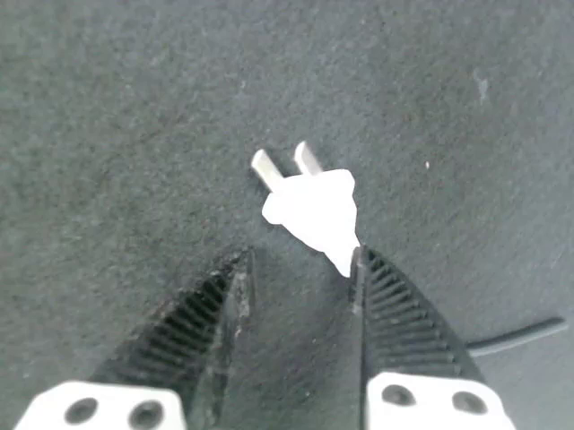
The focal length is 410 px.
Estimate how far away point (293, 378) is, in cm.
15.5
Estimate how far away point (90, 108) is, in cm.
9.8
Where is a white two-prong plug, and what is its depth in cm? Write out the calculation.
Pixel: (309, 201)
Edge pixels: (289, 232), (334, 169)
Size in pixels = sqrt((334 - 289)^2 + (232 - 169)^2) = 77 px
Actual size ≈ 2.4 cm
Distance = focal length * actual size / size in pixels = 410 * 2.4 / 77 = 12.8 cm
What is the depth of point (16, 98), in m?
0.091
